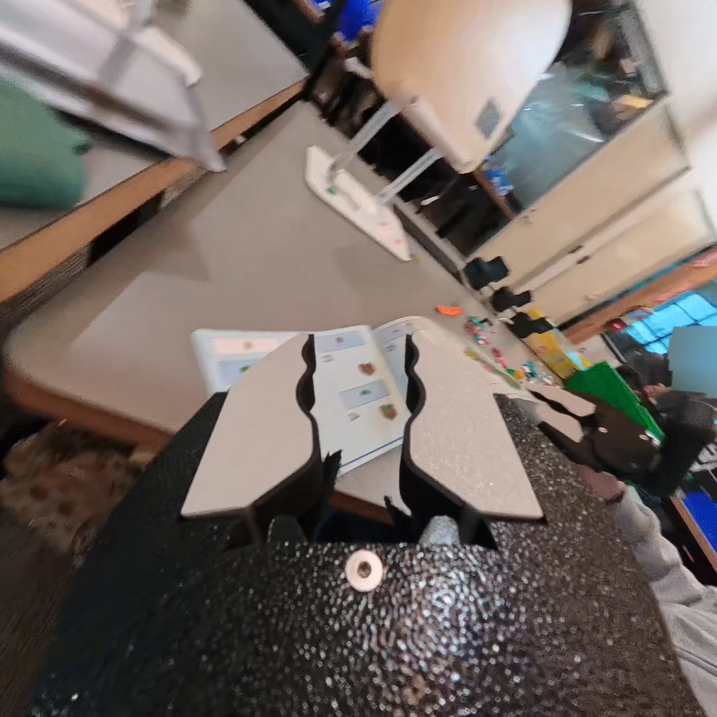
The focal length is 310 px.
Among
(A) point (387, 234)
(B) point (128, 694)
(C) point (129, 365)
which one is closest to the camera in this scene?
(B) point (128, 694)

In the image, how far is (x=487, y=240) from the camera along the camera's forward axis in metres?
4.21

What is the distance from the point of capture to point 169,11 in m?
0.32

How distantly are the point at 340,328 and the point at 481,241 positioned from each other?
4650mm

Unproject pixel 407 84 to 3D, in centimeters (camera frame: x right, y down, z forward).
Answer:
(6.0, -33.3, 36.9)

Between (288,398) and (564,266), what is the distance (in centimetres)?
538.7

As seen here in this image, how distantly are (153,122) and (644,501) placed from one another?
2250 millimetres

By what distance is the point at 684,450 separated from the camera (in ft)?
0.90

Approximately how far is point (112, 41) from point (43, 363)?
0.670 feet

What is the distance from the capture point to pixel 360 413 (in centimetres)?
26.8

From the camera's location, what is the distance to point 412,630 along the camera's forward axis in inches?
1.71

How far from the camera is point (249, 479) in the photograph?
2.67 inches

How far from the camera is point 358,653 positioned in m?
0.04

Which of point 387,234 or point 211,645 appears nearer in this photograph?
point 211,645

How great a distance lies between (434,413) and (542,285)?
5.43 metres

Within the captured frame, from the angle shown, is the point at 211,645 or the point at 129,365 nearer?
the point at 211,645

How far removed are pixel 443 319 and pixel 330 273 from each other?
253 mm

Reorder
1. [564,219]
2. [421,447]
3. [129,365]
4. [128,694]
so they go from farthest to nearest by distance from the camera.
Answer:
[564,219], [129,365], [421,447], [128,694]

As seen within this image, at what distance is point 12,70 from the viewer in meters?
0.14

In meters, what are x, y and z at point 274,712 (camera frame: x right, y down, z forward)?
(-0.010, 0.043, 0.037)

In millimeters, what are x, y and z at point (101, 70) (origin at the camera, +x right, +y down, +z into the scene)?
(-146, -164, 174)

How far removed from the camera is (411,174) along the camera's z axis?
1.828ft

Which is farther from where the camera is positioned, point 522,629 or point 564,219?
point 564,219
